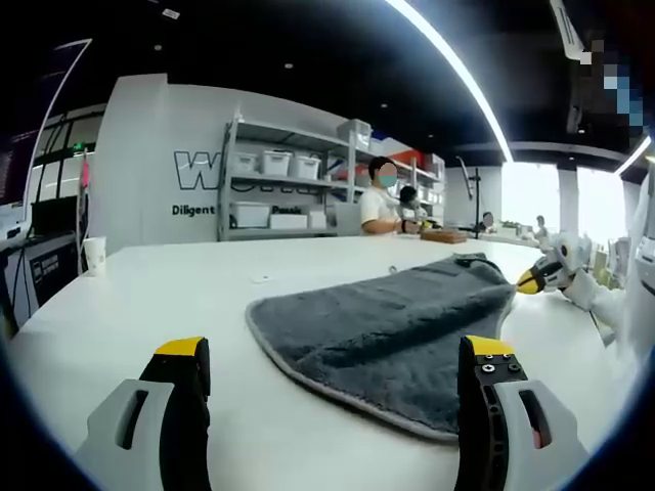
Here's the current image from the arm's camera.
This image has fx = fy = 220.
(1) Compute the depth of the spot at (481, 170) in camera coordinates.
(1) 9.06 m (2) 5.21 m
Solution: (2) 5.21 m
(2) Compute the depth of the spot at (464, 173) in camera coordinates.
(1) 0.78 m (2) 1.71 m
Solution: (2) 1.71 m
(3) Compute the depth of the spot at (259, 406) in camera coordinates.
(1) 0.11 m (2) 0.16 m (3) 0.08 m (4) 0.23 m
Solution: (1) 0.11 m
